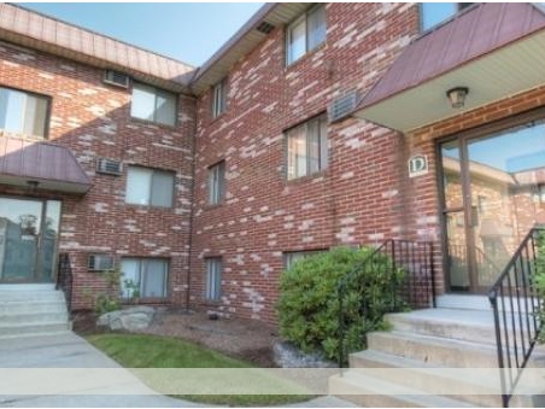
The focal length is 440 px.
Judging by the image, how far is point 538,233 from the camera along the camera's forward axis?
4.90m

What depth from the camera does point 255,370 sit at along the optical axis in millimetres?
5332

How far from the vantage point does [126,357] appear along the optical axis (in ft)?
19.8

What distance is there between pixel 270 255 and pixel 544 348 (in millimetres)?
5450

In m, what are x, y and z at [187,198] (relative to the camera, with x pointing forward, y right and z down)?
(12.43, -2.45, -0.17)

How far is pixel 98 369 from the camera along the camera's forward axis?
18.0 ft

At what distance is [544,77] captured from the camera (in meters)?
4.92

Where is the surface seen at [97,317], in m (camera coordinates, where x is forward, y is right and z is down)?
(9.25, -3.80, 2.45)

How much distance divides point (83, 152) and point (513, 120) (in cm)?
935

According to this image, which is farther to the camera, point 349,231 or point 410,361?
point 349,231

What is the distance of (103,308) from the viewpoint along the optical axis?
963 centimetres

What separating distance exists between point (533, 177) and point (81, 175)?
8.79m

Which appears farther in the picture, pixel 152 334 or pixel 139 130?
pixel 139 130

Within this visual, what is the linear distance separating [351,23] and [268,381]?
20.2 feet

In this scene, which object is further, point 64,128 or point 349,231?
point 64,128

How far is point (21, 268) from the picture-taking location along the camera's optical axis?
9.77m

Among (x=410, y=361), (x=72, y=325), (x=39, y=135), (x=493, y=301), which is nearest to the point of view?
(x=493, y=301)

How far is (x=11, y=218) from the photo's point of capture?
978 cm

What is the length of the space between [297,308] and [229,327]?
3266mm

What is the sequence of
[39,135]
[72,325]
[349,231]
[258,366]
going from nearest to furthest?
1. [258,366]
2. [349,231]
3. [72,325]
4. [39,135]

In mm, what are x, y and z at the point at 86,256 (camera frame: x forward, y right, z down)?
(10458, -4568, 1269)

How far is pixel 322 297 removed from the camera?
17.4 ft

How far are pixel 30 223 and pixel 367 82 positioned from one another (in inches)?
319
